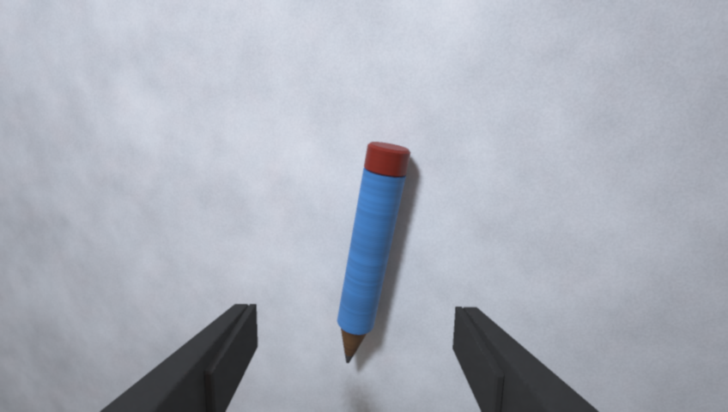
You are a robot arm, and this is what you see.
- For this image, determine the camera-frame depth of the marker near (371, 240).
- 14.5 centimeters
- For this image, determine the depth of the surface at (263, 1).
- 15.1 centimeters
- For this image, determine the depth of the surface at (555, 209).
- 13.7 centimeters
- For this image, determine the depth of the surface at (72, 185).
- 21.5 centimeters
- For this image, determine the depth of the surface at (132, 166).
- 19.6 centimeters
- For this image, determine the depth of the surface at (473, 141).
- 14.0 centimeters
